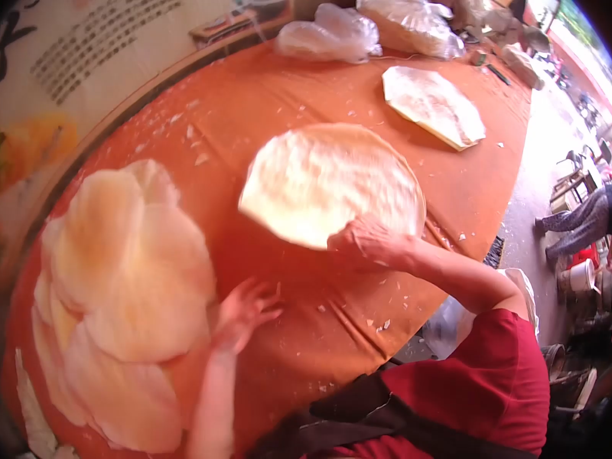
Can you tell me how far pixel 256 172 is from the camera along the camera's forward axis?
1.472ft

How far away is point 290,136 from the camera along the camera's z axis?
0.508 meters

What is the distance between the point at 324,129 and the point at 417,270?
37.9cm

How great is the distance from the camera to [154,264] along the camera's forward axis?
391 millimetres

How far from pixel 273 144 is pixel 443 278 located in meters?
0.416

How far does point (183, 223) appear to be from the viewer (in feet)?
1.471

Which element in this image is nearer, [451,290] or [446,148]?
[451,290]

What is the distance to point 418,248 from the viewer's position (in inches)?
10.71

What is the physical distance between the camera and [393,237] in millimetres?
284

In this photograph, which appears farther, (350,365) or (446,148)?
(446,148)

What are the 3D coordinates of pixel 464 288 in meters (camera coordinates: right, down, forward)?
(0.208, 0.076, 0.250)

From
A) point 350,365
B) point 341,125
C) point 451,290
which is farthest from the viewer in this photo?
point 341,125

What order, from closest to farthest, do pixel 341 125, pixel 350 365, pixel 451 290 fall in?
pixel 451 290 → pixel 350 365 → pixel 341 125

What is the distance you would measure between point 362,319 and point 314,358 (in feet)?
0.382

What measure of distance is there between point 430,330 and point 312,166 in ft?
2.788

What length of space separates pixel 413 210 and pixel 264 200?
308 millimetres

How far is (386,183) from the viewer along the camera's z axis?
48.0 centimetres

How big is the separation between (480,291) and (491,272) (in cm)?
3.3

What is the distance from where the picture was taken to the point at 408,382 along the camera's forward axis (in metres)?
0.237

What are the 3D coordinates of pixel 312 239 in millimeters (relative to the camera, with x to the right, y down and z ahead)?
(10, 16, 389)

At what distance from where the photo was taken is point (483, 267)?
24.9cm

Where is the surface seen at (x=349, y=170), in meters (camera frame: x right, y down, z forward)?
(0.094, -0.127, 0.489)
